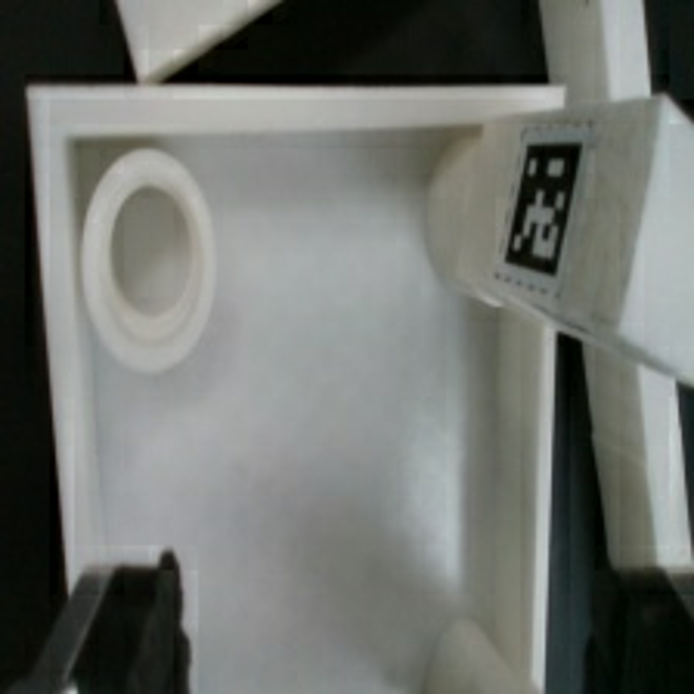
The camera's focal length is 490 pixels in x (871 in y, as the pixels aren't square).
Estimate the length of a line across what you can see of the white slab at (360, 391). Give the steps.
Actual size ≈ 16.5 cm
Edges: (54, 391), (553, 391)
Size in pixels = 553 - 54 = 499 px
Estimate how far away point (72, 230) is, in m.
0.13
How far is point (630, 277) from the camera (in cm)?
10.7
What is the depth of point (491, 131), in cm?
15.7
